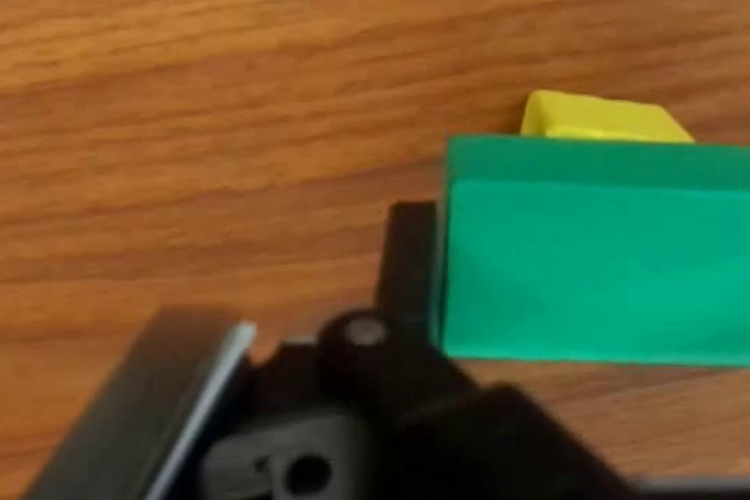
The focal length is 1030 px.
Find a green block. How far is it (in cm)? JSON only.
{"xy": [636, 267], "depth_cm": 15.2}
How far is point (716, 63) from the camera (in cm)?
21.4
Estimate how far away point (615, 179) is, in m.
0.15
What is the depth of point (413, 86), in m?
0.21
